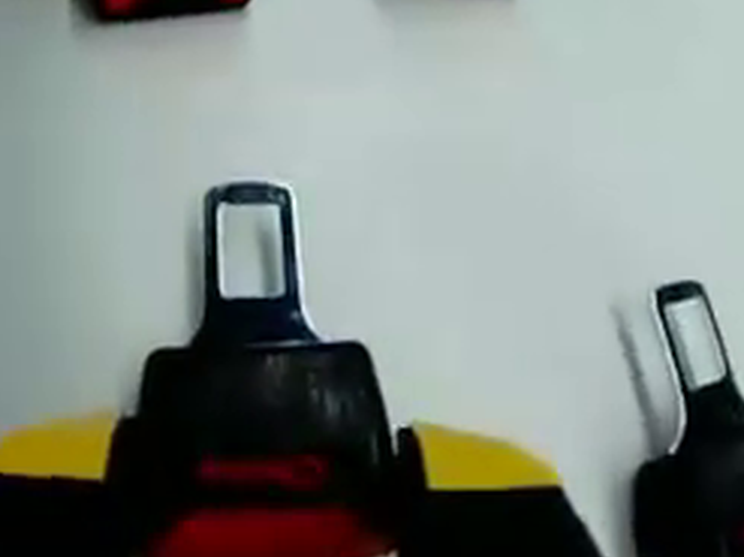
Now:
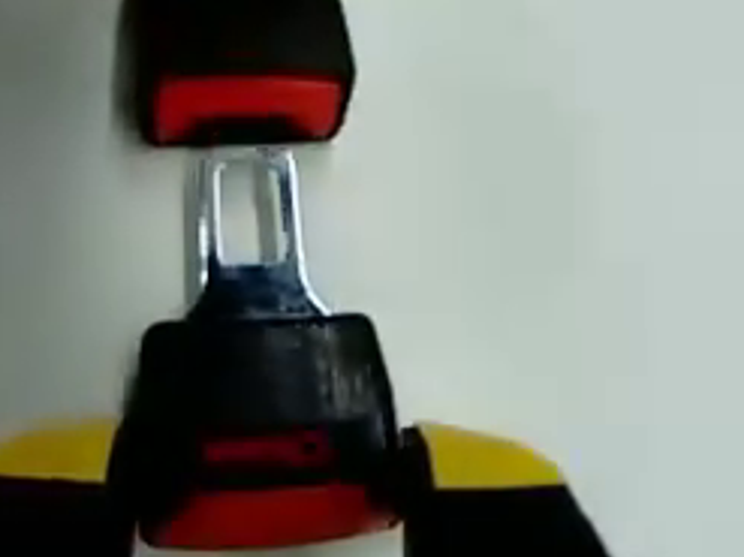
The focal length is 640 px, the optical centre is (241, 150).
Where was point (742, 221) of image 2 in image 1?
out of view
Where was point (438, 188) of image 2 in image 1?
[593, 18]
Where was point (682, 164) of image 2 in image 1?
[732, 8]
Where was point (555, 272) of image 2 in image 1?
[680, 68]
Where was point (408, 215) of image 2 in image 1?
[582, 34]
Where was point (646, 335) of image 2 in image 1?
out of view
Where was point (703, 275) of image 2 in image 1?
out of view
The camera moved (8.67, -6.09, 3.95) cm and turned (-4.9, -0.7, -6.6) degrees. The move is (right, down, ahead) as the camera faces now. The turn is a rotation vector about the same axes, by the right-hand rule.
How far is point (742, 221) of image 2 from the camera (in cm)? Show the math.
Match in image 1: out of view, so can't triangulate
Depth ≈ 16.5 cm
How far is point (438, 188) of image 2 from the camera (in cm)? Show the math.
Match in image 1: (593, 18)
Lens distortion: too large to triangulate
Depth ≈ 16.3 cm
